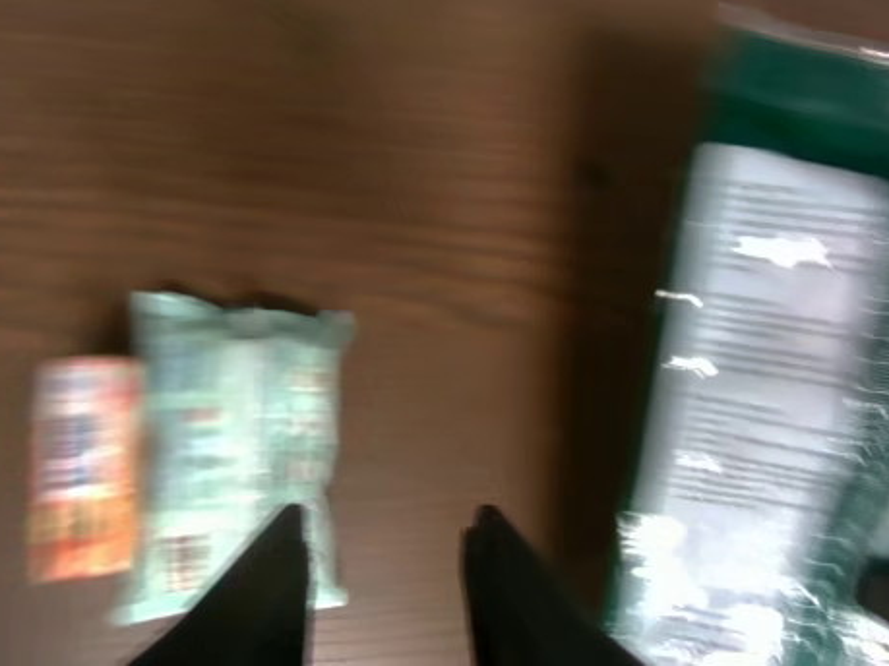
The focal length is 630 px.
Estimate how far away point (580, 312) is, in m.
0.32
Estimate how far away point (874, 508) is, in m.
0.21
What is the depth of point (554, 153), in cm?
32.4
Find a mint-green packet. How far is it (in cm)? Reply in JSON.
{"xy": [810, 320], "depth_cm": 21.5}
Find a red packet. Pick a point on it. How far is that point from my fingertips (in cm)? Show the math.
Where the fingertips would meet: pixel (376, 541), depth ≈ 9.5 cm
Red packet: pixel (88, 395), depth ≈ 21.6 cm
Forward = object depth − fingertip depth = 21.6 − 9.5 = 12.1 cm
Right of the fingertips ≈ -10.1 cm
Down from the fingertips ≈ -0.7 cm
Total distance = √(forward² + right² + down²) = √(12.1² + (-10.1)² + (-0.7)²) = 15.8 cm
